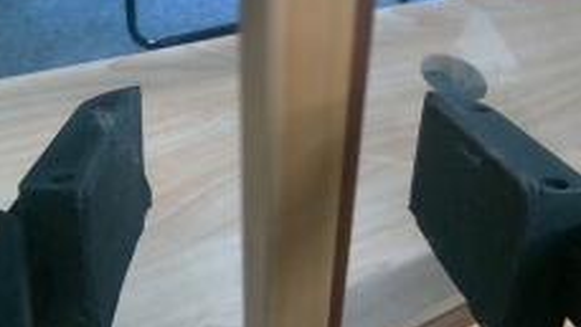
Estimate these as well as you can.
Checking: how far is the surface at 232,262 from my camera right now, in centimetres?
About 28 cm
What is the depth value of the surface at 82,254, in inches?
About 3 in
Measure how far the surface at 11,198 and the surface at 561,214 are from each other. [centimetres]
About 27 cm
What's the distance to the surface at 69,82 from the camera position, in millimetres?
About 327 mm
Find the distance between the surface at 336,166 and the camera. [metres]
About 0.12 m
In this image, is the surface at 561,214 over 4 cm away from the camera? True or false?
True
